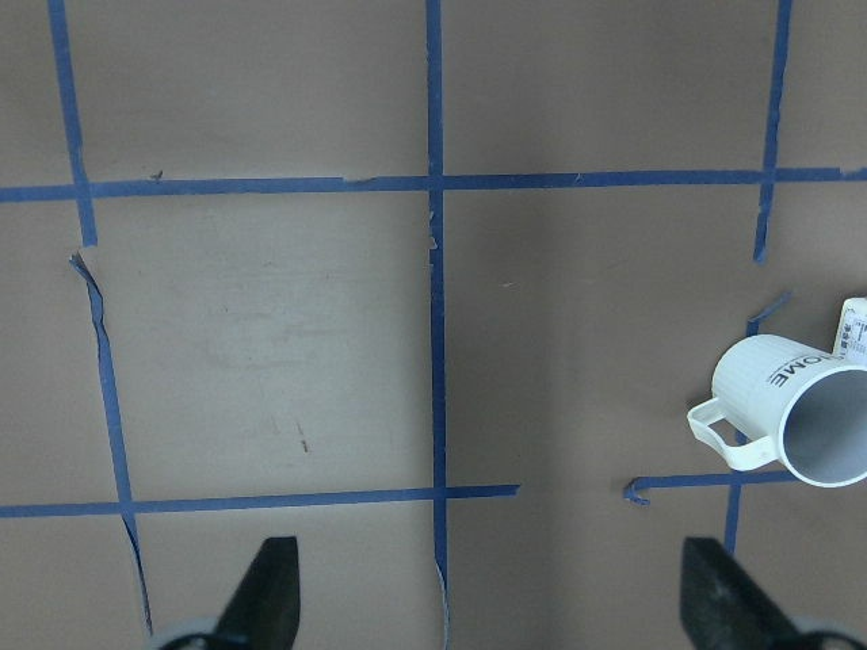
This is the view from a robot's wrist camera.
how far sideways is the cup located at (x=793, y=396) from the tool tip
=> Around 20.7 centimeters right.
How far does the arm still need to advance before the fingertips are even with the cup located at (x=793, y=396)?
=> Estimated 23.2 centimeters.
